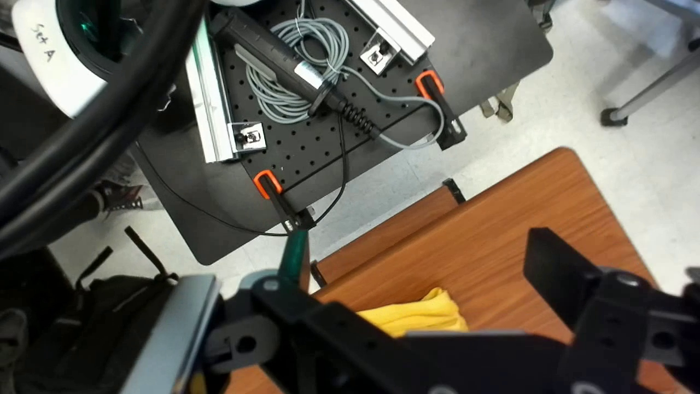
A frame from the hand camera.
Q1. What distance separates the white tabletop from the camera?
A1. I don't see the white tabletop anywhere in the frame.

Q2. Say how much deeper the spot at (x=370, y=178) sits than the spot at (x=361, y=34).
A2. Approximately 69.5cm.

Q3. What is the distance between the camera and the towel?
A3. Approximately 52.0cm.

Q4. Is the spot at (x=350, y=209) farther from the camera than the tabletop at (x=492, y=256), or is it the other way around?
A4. The spot at (x=350, y=209).

